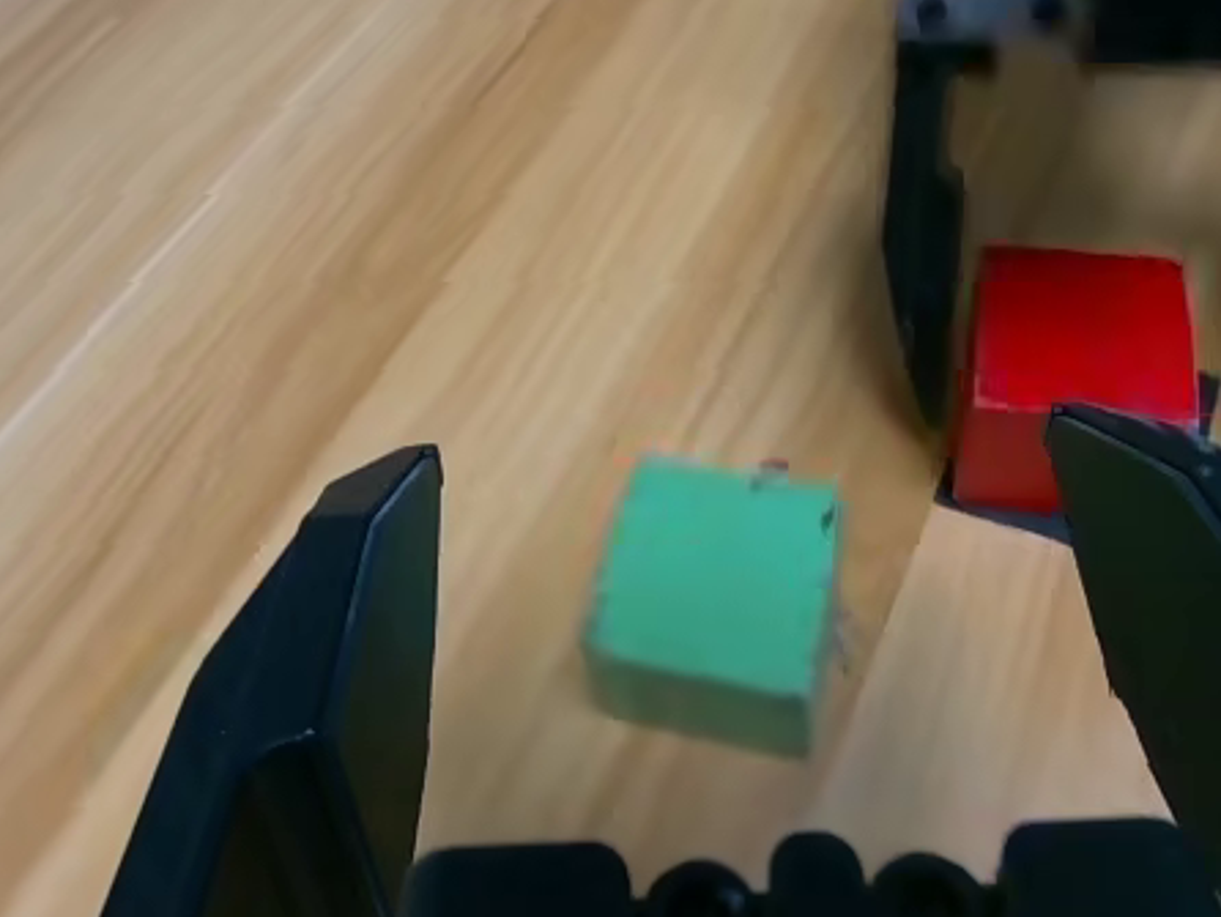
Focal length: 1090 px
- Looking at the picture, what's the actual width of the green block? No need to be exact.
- 4 cm
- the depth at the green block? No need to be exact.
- 19 cm
